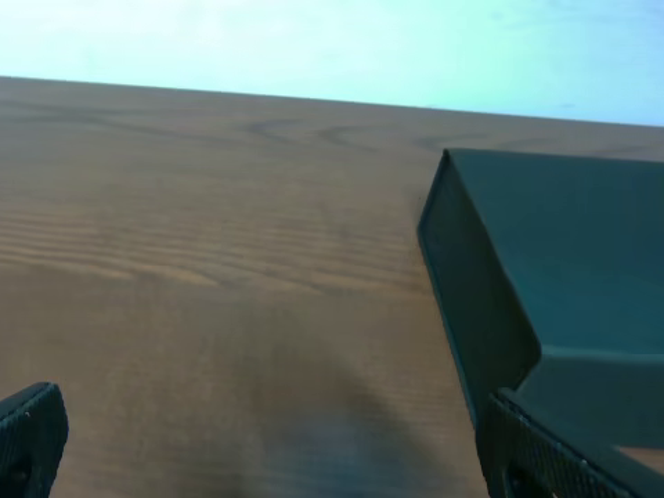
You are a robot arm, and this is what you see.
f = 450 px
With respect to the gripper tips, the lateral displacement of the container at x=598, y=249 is 7.3 in to the right.
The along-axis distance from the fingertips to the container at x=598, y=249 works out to 6.1 in.
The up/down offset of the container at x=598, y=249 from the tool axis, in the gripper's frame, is 1.5 in down.
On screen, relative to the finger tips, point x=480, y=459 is lower.
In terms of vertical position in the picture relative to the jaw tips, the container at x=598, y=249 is further up.
